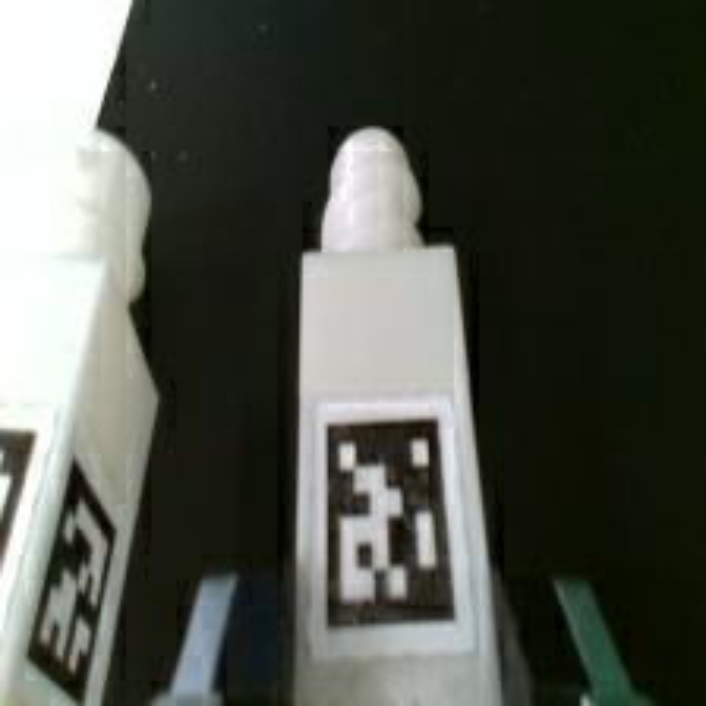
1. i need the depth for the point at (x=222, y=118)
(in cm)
15.3
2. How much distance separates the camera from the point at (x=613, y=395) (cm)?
12.4
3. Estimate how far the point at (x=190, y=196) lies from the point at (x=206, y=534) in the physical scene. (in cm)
5.9
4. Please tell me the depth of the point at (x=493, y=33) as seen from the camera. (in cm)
16.9
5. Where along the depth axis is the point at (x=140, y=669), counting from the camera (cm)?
10.1
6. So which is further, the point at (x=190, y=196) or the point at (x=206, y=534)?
point at (x=190, y=196)
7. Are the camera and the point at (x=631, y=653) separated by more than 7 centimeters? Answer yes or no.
Yes
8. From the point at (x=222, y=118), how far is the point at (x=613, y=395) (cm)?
11.8
